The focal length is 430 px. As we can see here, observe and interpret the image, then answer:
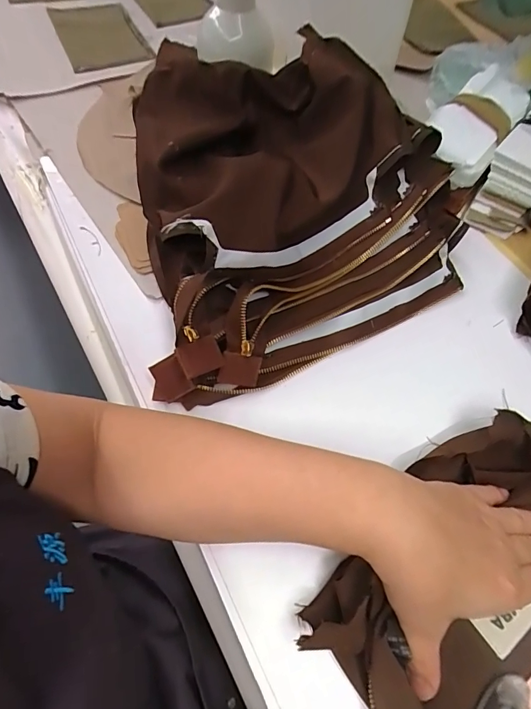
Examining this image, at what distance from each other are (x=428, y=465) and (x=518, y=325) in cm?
18.4

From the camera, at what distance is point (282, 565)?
310 millimetres

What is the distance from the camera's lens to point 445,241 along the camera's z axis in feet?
1.405

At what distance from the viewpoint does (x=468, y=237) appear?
455mm

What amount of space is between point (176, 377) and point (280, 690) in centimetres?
23.0

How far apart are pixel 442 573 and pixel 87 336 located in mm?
398

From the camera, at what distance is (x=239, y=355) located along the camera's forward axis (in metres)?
0.350

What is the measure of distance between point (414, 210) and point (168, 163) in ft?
0.784

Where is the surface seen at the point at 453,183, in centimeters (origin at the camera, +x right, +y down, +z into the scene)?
(21.1, -19.1, 47.7)

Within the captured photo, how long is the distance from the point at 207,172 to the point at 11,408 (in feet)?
0.733

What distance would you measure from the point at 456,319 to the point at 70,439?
355 millimetres

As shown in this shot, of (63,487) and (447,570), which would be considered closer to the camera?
(447,570)

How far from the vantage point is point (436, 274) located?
0.424m

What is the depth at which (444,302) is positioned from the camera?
422 millimetres

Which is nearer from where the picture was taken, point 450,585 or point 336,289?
point 450,585

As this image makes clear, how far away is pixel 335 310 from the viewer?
1.287 feet

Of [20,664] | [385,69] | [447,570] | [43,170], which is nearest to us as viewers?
[20,664]

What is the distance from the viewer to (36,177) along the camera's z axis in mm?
506

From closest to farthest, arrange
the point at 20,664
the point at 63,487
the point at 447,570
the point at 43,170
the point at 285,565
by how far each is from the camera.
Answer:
the point at 20,664
the point at 447,570
the point at 63,487
the point at 285,565
the point at 43,170

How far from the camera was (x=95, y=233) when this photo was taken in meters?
0.446

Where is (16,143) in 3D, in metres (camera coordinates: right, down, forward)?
(-0.313, -0.266, 0.536)

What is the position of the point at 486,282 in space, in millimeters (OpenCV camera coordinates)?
(227, -74, 437)

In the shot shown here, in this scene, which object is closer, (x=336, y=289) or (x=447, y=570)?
(x=447, y=570)
